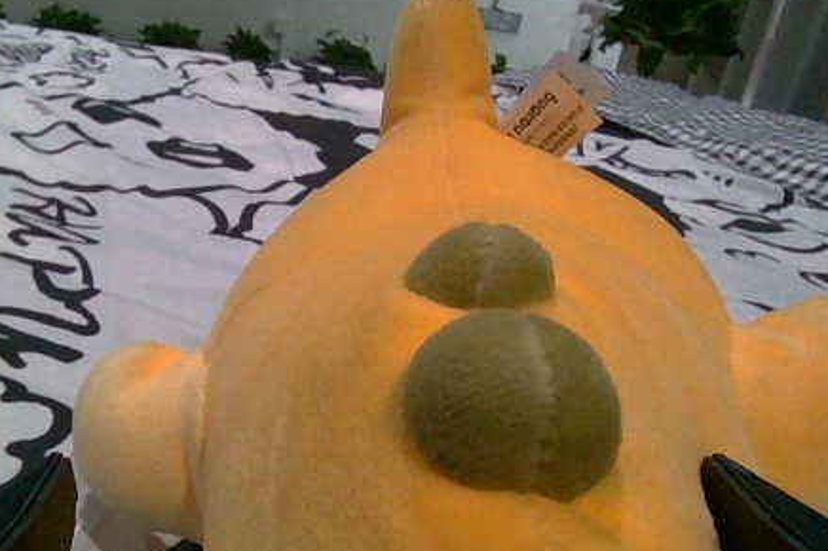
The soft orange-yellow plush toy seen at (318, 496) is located 0.015m from the end effector's fingertips.
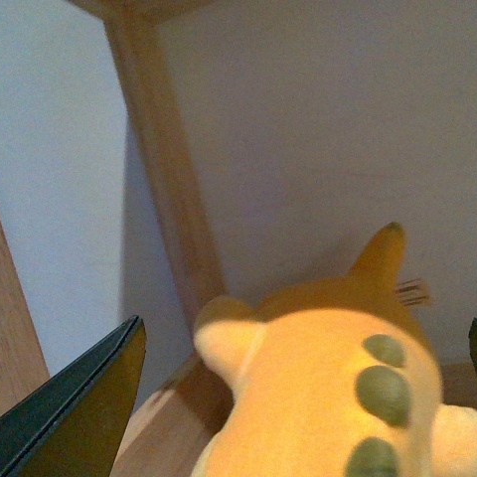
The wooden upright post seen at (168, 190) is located 0.274m from the end effector's fingertips.
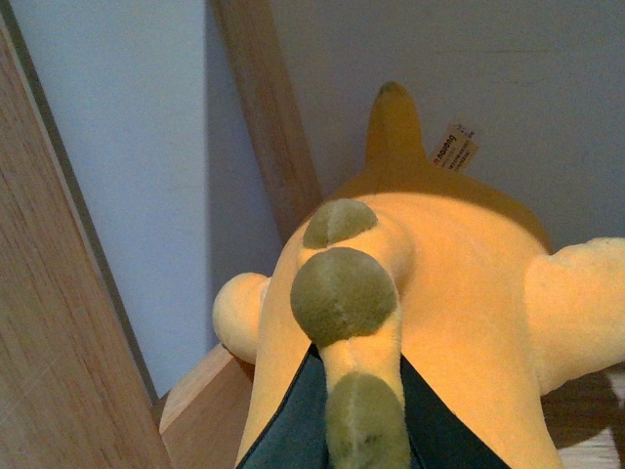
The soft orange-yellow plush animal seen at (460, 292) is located 0.039m from the end effector's fingertips.
